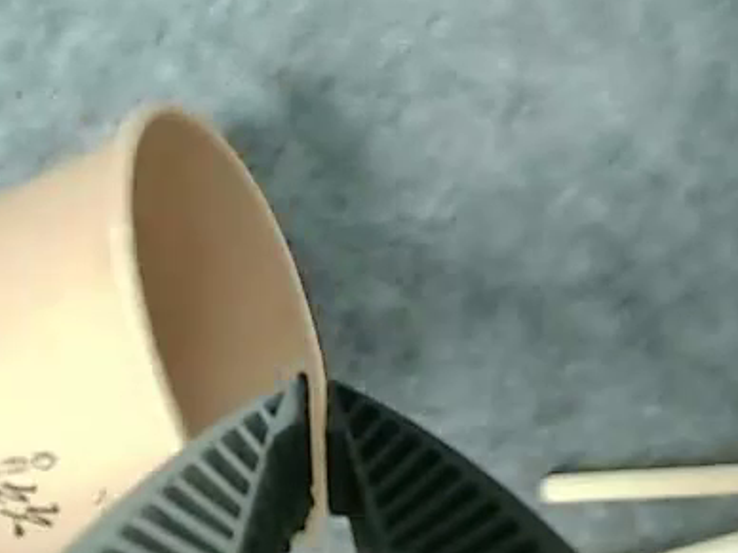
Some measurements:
Where along the depth axis is pixel 611,177, counting from the camera? Measure in centimetres. Leave out the unit. 17.1
distance from camera to pixel 427,200? Measure in centimetres. Leave out the unit. 17.3
Depth to pixel 147,42, please. Measure in centimetres. Leave out the unit. 17.7
